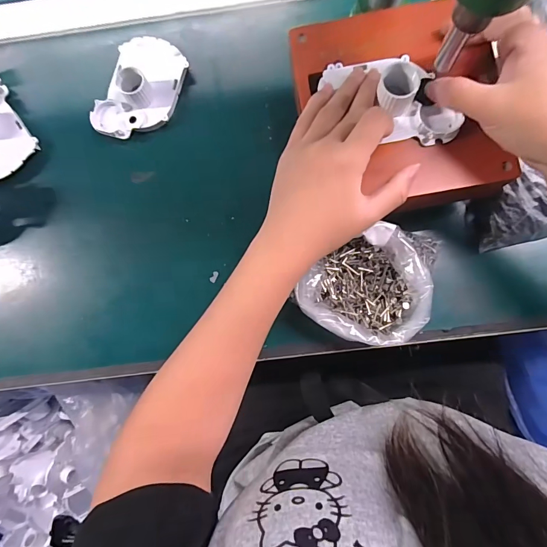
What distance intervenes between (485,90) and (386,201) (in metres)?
0.090

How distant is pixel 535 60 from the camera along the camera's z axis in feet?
0.722

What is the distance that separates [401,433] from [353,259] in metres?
0.148

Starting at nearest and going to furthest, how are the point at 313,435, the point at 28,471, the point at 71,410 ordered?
the point at 313,435
the point at 71,410
the point at 28,471

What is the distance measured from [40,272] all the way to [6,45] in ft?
0.752

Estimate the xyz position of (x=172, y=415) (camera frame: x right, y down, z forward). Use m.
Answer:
(-0.074, 0.104, 0.266)

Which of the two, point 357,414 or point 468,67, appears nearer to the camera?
point 468,67

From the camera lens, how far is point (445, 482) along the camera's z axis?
0.743 ft

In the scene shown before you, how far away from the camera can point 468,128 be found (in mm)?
269

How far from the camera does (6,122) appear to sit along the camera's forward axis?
0.358 metres

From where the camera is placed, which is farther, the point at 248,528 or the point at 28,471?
the point at 28,471

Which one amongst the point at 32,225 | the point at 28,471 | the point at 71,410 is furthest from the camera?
the point at 28,471

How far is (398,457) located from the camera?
268 mm

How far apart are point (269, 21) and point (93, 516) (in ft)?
1.462

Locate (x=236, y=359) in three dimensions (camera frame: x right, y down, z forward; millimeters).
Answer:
(-29, 69, 287)

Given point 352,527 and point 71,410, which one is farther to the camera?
point 71,410

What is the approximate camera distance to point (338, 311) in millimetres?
308

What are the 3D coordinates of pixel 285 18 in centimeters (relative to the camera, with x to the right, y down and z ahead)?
(1.2, -25.2, 36.9)

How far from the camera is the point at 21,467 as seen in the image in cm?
57.7

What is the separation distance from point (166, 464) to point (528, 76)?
1.145 feet

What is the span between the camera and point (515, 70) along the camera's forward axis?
22.6cm

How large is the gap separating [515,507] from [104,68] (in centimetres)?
46.9

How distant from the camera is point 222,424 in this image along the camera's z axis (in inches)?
11.42
